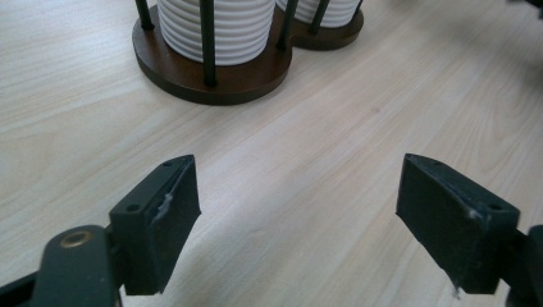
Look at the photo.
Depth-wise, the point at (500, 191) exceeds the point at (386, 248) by 4 centimetres.
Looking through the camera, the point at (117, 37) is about 19 centimetres away.
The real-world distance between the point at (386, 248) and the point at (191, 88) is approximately 14 centimetres.
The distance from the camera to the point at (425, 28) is 29 centimetres.
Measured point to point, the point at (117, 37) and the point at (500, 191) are 28 centimetres apart.
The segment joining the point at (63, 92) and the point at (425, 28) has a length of 33 centimetres.
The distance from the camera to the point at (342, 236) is 14 centimetres.
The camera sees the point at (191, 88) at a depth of 16 centimetres.
